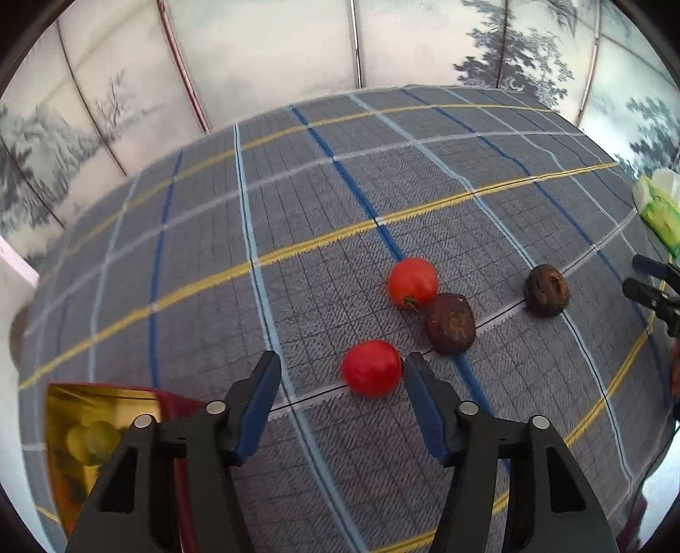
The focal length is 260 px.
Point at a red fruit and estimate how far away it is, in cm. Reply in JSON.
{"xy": [372, 367], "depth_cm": 12.6}
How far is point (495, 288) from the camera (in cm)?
16.6
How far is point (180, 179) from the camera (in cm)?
29.1
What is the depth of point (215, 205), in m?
0.244
